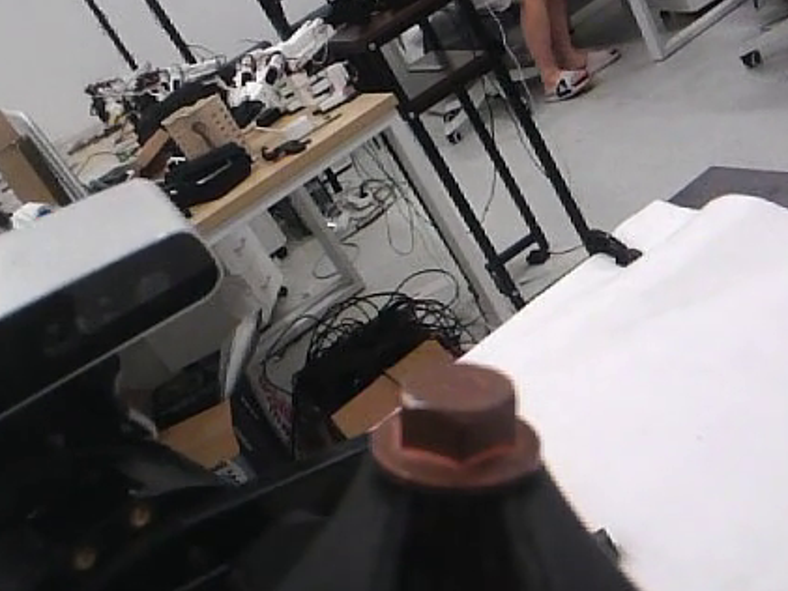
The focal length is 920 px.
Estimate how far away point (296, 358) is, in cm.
279.9
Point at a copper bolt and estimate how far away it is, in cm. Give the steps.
Position in the image: (457, 432)
Opposite edges: (379, 426), (530, 426)
Size in the image = 530 - 379 = 151 px
Real size: about 1.9 cm
Distance from the camera = focal length * real size / size in the image = 920 * 1.9 / 151 = 11.6 cm
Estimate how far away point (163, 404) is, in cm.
210.2
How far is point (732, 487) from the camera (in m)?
0.519
